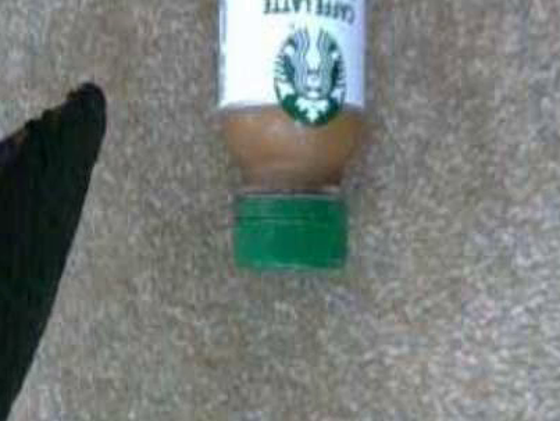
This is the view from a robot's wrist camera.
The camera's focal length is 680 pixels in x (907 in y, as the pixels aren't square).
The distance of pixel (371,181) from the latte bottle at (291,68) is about 6.5 centimeters.
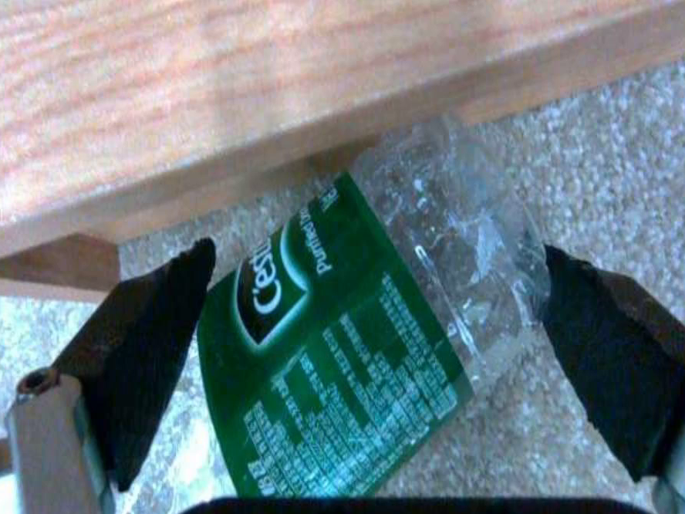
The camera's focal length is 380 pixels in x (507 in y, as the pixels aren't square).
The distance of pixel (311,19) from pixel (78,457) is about 7.5 centimeters.
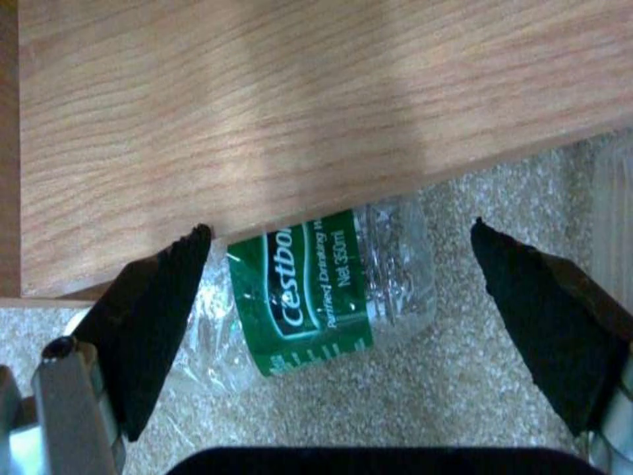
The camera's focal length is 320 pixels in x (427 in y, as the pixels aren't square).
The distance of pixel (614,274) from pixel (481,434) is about 8.6 centimeters.
